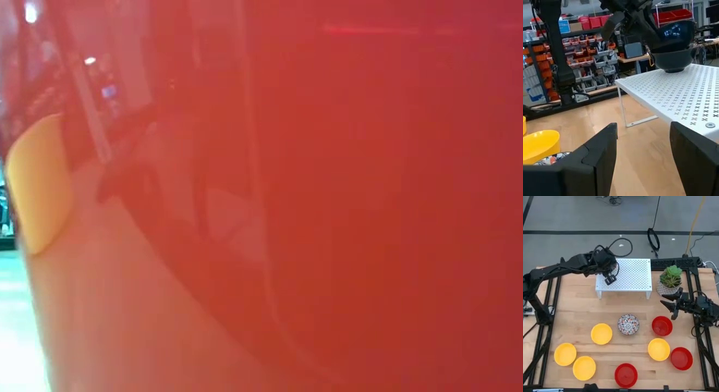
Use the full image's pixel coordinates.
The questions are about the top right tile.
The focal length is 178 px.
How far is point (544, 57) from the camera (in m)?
2.59
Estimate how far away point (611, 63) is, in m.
2.40
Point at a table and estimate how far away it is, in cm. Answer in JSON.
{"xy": [717, 41], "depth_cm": 277.0}
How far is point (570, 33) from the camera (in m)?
2.23
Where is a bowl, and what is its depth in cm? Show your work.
Position in the image: (671, 54)
Edge pixels: (654, 64), (691, 58)
Size in the image = √((691 − 654)² + (64 − 58)²) = 37 px
Real size ≈ 8.4 cm
Depth = focal length × real size ÷ size in the image = 178 × 8.4 ÷ 37 = 40.4 cm
